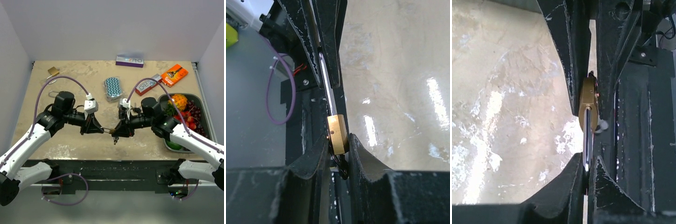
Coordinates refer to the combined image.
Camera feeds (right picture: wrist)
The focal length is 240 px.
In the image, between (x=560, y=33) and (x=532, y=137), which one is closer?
(x=560, y=33)

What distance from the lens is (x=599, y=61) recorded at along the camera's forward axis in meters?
0.147

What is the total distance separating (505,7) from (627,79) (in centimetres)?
25.8

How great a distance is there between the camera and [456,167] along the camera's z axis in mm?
337

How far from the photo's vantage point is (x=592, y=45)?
0.470 metres

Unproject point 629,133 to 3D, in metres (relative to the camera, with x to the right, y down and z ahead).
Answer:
(0.111, 0.037, 0.399)

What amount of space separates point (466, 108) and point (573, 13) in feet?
0.901

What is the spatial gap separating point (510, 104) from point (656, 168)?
0.844ft

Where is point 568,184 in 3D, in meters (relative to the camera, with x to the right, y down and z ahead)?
(0.002, 0.029, 0.094)

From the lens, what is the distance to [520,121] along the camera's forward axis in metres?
0.377

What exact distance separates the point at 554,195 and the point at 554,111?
0.311m

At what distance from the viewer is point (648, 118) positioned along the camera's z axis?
416 mm

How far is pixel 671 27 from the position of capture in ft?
1.605

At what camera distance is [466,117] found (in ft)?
1.199

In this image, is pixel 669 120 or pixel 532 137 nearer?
pixel 532 137

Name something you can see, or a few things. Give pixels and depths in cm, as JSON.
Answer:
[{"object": "silver key", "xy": [586, 147], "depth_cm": 13.8}]

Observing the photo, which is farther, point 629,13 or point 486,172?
point 486,172

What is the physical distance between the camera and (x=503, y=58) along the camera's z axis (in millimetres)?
414
